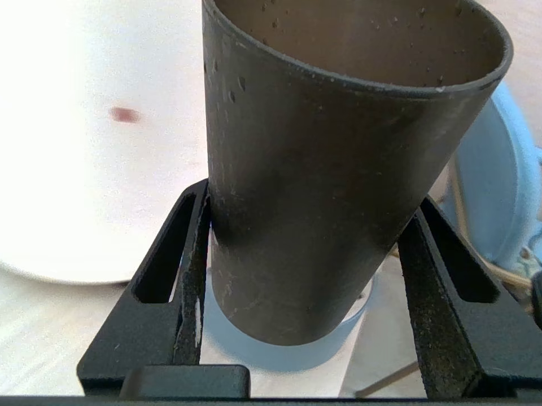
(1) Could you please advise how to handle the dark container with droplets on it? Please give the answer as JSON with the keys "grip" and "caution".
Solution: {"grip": "Hold it gently but firmly by its opposite sides and keep it upright.", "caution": "The droplets may make it slippery, so please move it slowly and avoid squeezing too hard."}
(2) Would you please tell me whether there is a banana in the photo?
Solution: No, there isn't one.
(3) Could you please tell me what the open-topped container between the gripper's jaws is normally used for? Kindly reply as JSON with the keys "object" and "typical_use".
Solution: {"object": "dark cup-shaped container", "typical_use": "holding drinks or other contents"}
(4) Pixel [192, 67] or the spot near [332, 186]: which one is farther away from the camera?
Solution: Pixel [192, 67] is the farther one.
